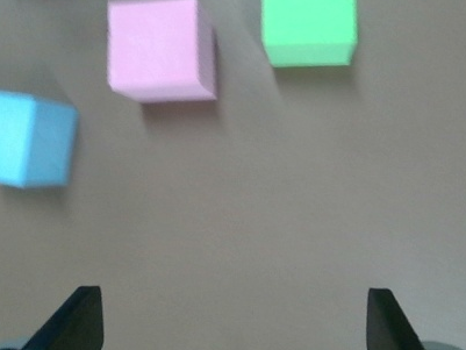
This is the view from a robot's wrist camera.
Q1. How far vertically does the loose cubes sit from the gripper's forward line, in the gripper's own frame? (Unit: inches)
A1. 4.4 up

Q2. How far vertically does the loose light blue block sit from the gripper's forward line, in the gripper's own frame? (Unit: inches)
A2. 2.2 up

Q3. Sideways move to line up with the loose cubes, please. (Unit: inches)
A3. 2.2 left

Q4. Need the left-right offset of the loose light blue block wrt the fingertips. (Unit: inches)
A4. 6.6 left

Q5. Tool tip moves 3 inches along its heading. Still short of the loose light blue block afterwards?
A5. Yes.

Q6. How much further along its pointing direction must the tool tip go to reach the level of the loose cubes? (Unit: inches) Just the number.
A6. 5.9

